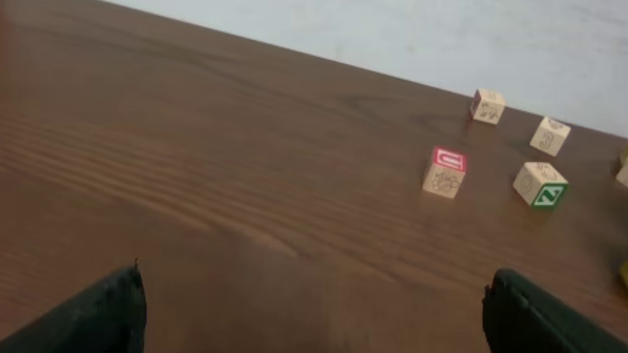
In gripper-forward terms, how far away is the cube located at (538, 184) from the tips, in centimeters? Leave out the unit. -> 28.4
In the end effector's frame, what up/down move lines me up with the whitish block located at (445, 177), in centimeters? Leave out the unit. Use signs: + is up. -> -14.6
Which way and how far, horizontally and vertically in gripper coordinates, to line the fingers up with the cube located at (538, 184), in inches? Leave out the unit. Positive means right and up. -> 7.9, -6.2
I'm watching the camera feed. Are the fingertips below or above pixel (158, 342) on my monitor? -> above
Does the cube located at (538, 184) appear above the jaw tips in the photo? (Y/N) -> Y
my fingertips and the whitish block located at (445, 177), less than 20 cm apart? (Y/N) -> N
